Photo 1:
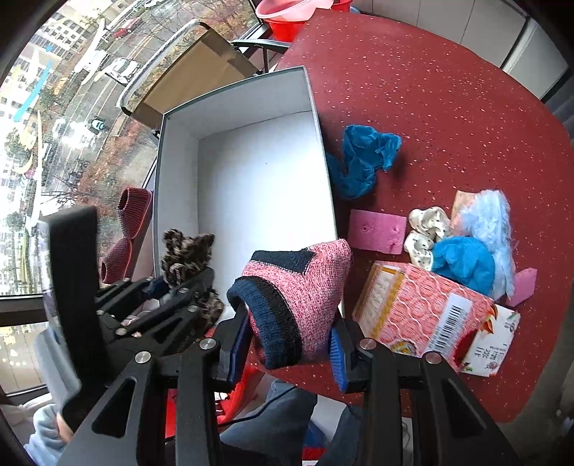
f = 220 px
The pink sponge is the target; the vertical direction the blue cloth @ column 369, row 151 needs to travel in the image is down.
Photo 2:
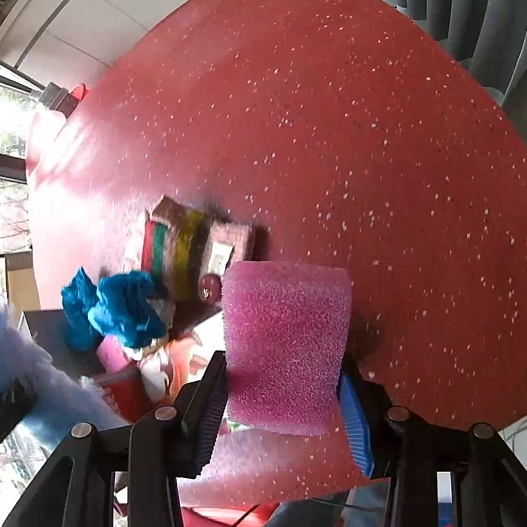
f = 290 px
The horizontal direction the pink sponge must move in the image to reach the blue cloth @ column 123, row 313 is left.
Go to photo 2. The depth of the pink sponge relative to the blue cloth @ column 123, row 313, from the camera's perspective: closer.
